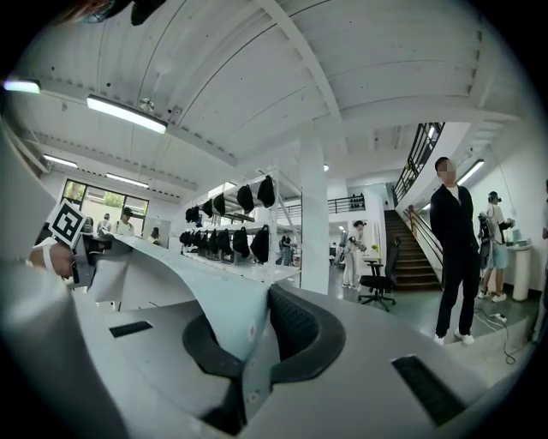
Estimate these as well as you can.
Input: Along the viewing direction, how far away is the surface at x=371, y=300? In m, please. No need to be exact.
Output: Looks like 1.57 metres.
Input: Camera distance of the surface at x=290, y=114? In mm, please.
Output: Estimated at 1385 millimetres.
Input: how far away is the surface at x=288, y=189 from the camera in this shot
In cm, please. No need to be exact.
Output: I'd say 133 centimetres.
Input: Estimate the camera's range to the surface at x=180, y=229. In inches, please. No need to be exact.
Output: The depth is 171 inches.
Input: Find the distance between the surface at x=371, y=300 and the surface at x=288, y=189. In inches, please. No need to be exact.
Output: Best guess: 84 inches.
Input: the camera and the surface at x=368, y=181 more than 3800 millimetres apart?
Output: Yes.
